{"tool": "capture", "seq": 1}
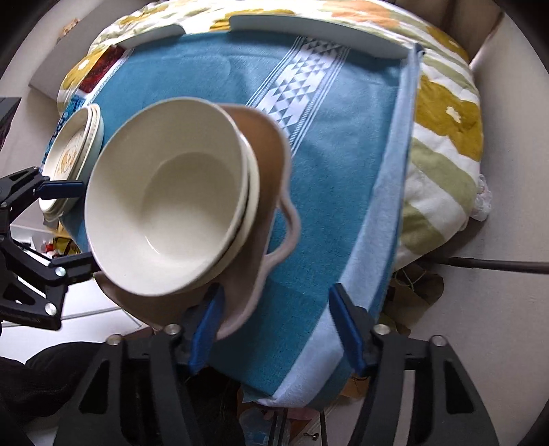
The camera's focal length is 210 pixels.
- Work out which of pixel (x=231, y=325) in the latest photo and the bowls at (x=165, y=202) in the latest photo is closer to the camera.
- pixel (x=231, y=325) in the latest photo
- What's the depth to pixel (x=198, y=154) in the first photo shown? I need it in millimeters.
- 136mm
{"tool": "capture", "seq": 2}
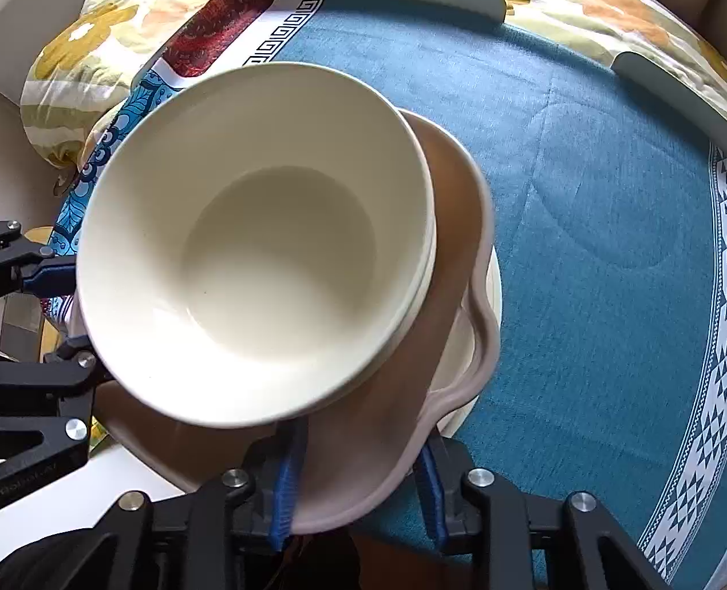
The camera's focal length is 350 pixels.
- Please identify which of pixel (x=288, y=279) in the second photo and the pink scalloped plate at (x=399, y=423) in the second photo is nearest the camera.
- the pink scalloped plate at (x=399, y=423) in the second photo
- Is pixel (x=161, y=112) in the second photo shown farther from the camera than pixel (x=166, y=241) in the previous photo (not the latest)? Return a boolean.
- false
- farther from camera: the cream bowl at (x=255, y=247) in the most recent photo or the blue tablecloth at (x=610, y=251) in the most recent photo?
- the blue tablecloth
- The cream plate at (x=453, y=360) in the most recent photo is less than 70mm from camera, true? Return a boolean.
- false
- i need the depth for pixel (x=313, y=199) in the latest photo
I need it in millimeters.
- 134mm
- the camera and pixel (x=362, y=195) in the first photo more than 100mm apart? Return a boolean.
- true
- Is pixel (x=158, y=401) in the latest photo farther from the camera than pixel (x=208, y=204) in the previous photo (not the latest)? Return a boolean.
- false
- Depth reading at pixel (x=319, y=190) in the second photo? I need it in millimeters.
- 133mm
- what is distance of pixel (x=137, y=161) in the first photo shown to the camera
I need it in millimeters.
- 122mm
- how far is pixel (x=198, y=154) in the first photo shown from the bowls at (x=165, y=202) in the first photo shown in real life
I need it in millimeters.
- 43mm
